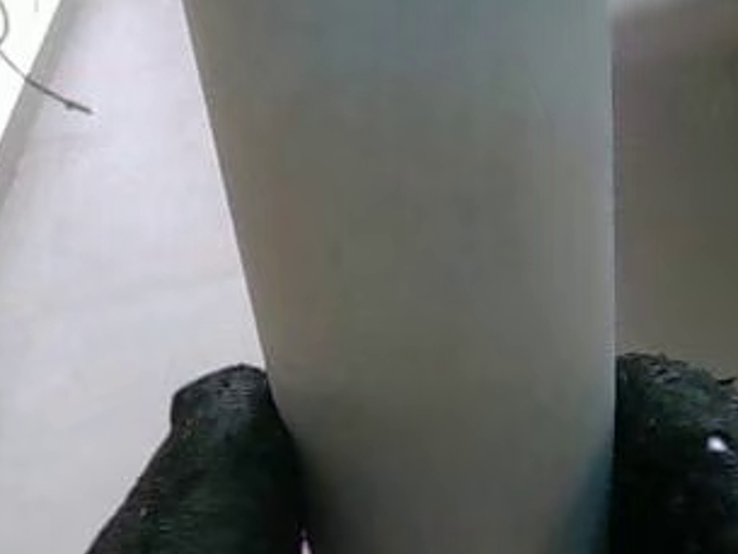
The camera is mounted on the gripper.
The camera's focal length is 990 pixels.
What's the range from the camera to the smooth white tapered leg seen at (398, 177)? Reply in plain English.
6.9 cm or so.
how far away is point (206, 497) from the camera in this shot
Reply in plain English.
About 7.5 cm.
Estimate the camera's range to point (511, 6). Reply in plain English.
The camera is 6.6 cm from point (511, 6).
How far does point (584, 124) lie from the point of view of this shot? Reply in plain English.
About 7.2 cm.
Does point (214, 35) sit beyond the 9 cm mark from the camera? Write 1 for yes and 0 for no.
0
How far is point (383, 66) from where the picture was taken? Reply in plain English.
It's about 6.7 cm away.
